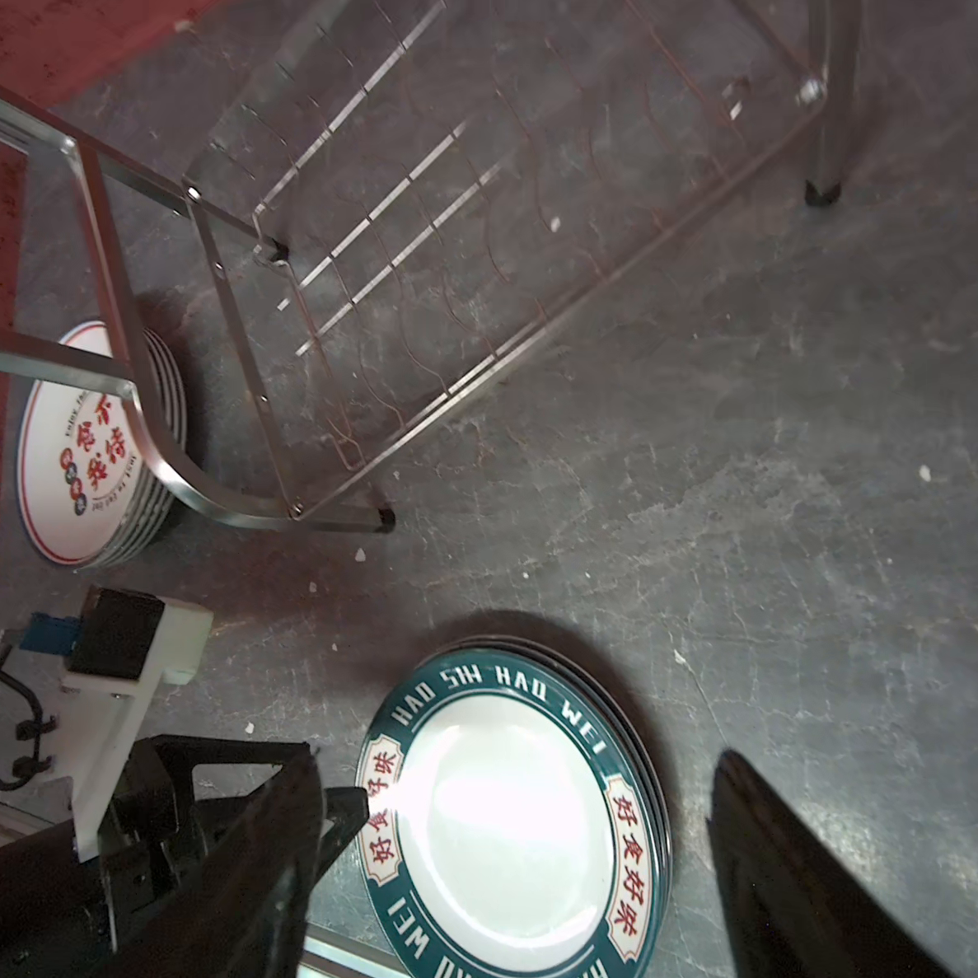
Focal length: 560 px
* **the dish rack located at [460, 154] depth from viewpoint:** 38.0cm
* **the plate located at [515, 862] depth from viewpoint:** 31.5cm
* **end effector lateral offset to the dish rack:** 3.6cm to the left
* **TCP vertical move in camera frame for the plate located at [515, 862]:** down
